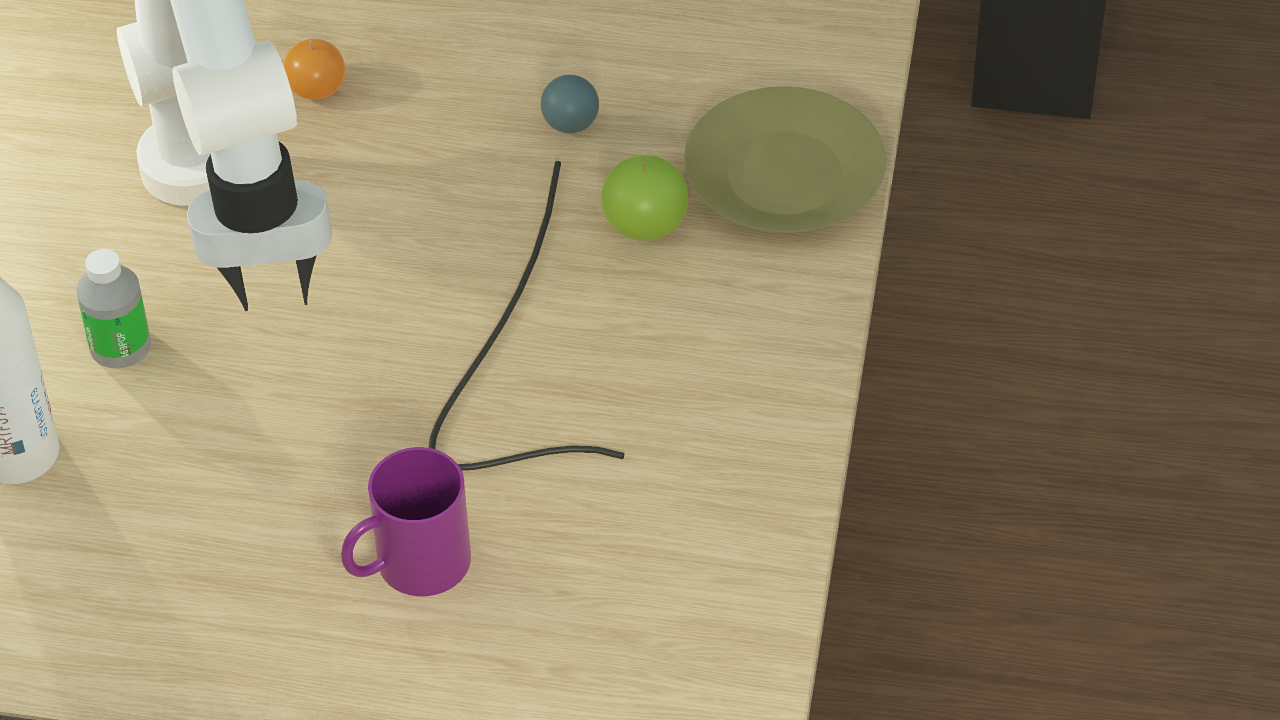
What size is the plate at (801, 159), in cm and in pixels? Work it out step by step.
Physical span ≈ 19.1 cm
Endpoints: (684, 159), (885, 159)
Span in pixels = 885 − 684 = 201 px
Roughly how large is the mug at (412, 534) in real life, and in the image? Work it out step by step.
Physical span ≈ 12.5 cm
Endpoints: (394, 588), (442, 452)
Span in pixels = √((442 − 394)² + (588 − 452)²) = 144 px
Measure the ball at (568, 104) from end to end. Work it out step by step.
Physical span ≈ 5.6 cm
Endpoints: (549, 124), (590, 83)
Span in pixels = √((590 − 549)² + (124 − 83)²) = 58 px
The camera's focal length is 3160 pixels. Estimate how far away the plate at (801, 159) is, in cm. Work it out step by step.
Depth = focal length × physical span ÷ span in pixels = 3160 × 19.1 ÷ 201 = 300.3 cm
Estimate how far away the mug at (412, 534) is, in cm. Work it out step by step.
Depth = focal length × physical span ÷ span in pixels = 3160 × 12.5 ÷ 144 = 274.3 cm
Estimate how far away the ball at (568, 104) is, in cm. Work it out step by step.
Depth = focal length × physical span ÷ span in pixels = 3160 × 5.6 ÷ 58 = 305.1 cm
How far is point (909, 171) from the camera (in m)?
3.894
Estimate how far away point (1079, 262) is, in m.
3.793
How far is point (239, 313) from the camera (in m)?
2.925
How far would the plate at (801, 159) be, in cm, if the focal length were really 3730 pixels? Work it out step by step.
Depth = focal length × physical span ÷ span in pixels = 3730 × 19.1 ÷ 201 = 354.4 cm
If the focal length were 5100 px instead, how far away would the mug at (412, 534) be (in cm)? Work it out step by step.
Depth = focal length × physical span ÷ span in pixels = 5100 × 12.5 ÷ 144 = 442.7 cm
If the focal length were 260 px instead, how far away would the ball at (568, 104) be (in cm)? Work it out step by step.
Depth = focal length × physical span ÷ span in pixels = 260 × 5.6 ÷ 58 = 25.1 cm
